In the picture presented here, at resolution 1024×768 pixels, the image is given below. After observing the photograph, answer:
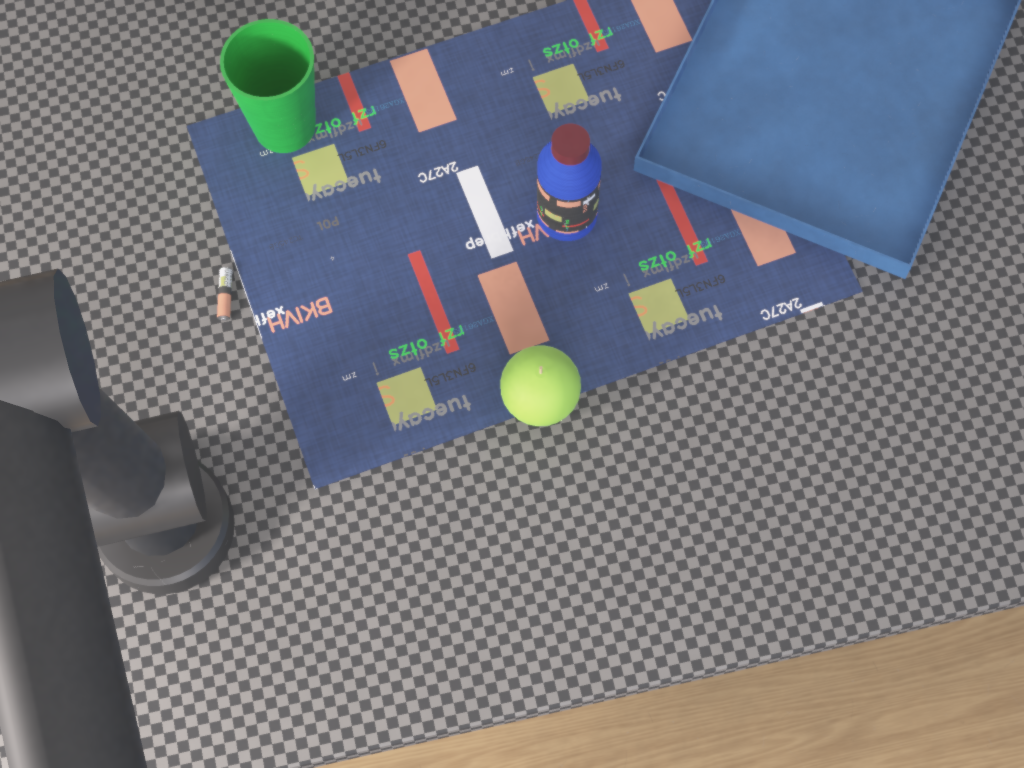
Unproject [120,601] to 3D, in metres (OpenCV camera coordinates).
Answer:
(-0.304, 0.169, 1.297)

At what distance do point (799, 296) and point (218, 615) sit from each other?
0.537 metres

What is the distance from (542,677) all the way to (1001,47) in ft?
2.202

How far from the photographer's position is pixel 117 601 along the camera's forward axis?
129.7 centimetres

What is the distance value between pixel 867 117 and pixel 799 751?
900 mm

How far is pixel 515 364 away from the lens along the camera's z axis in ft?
4.288

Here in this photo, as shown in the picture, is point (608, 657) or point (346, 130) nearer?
point (608, 657)

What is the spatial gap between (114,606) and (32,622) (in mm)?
523

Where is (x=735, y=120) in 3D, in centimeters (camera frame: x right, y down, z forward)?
(19.3, -22.7, 143.8)

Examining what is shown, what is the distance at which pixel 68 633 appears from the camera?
78.6 cm

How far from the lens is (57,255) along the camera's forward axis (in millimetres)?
1404

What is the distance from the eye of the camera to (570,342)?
1.370 metres

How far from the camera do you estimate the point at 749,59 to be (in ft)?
4.790

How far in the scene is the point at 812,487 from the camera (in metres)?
1.326

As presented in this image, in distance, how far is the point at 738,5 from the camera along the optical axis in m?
1.480

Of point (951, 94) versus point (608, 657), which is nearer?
point (608, 657)
